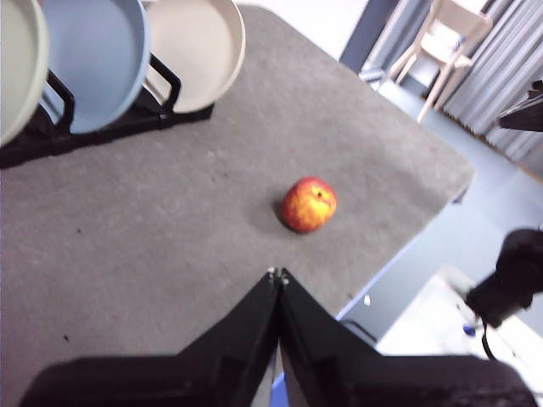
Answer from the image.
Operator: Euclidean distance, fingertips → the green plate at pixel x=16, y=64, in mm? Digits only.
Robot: 422
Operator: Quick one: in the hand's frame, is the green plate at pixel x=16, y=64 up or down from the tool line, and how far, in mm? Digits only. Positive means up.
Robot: 68
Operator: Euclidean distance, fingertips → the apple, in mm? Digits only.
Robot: 381
